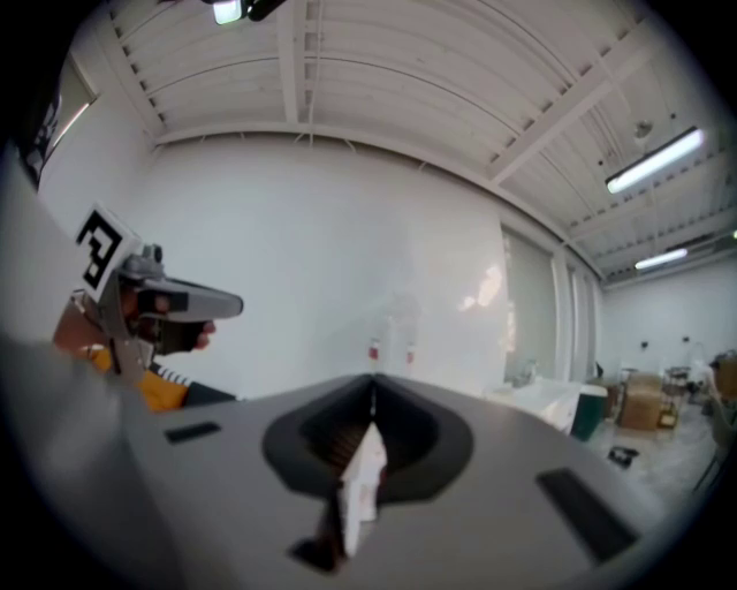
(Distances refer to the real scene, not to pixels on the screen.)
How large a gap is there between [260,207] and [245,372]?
1086mm

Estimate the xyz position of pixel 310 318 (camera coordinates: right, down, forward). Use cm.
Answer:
(-36.0, 17.2, 98.1)

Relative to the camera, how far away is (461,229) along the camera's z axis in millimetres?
1358

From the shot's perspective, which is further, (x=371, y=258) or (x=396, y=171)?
(x=396, y=171)

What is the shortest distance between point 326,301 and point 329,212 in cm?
61.6

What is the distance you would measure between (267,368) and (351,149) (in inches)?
71.03

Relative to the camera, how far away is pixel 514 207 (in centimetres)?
166.4

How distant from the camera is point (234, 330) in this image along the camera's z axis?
0.867 metres

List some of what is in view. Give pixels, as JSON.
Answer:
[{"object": "white dispenser", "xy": [363, 485]}]

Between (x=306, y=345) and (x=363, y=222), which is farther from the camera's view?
(x=363, y=222)

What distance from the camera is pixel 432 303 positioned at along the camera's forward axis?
3.833 feet

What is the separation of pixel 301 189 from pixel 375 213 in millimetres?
583

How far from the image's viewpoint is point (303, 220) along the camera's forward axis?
42.37 inches

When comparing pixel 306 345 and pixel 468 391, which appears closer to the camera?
pixel 306 345

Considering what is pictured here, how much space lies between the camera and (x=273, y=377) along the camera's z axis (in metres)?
0.872

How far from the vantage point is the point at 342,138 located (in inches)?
50.63

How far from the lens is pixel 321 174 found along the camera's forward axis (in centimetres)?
117.2

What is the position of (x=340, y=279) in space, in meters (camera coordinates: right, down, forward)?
(-0.192, -0.063, 1.060)
